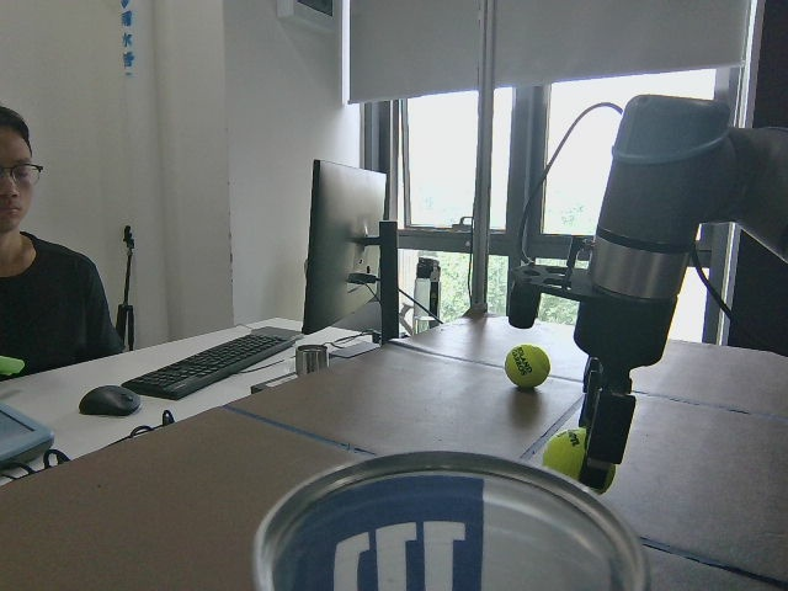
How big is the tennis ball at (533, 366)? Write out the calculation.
Real span ≈ 6.6 cm
Edge pixels: (505, 366), (549, 366)
Span in pixels = 549 - 505 = 44 px
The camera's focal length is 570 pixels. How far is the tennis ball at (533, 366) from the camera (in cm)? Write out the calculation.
Depth = focal length · real span / span in pixels = 570 · 6.6 / 44 = 85.5 cm
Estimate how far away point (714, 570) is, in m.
0.445
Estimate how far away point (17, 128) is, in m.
1.207
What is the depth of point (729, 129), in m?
0.398
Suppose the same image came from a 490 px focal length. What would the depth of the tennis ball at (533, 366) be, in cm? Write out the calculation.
Depth = focal length · real span / span in pixels = 490 · 6.6 / 44 = 73.5 cm
